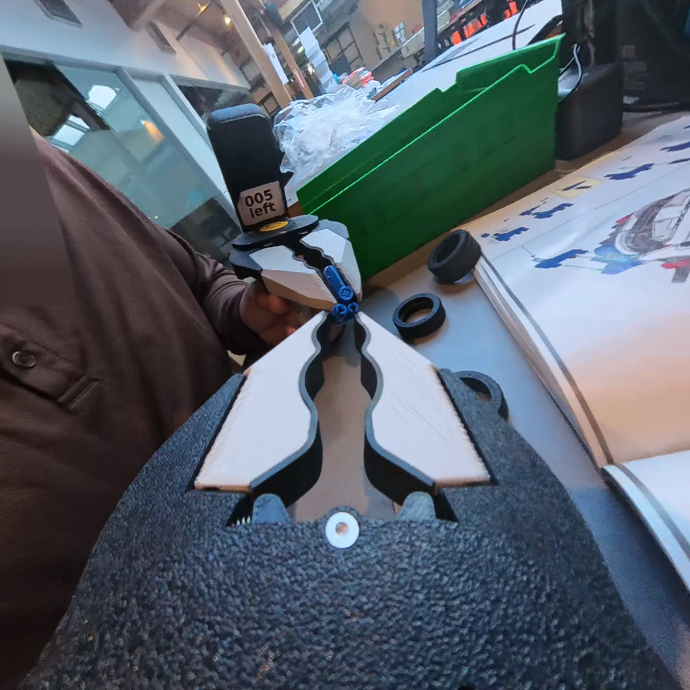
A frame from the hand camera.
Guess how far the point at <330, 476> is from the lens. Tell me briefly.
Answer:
The camera sees the point at <330, 476> at a depth of 7.8 in.
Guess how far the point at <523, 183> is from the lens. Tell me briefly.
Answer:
The camera sees the point at <523, 183> at a depth of 12.1 in.
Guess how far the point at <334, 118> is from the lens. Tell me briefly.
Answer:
The camera sees the point at <334, 118> at a depth of 25.6 in.
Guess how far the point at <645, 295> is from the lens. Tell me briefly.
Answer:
The camera sees the point at <645, 295> at a depth of 5.0 in.
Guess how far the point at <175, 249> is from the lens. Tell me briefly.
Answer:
The camera sees the point at <175, 249> at a depth of 13.8 in.
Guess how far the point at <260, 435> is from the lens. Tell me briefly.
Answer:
The camera sees the point at <260, 435> at a depth of 2.9 in.
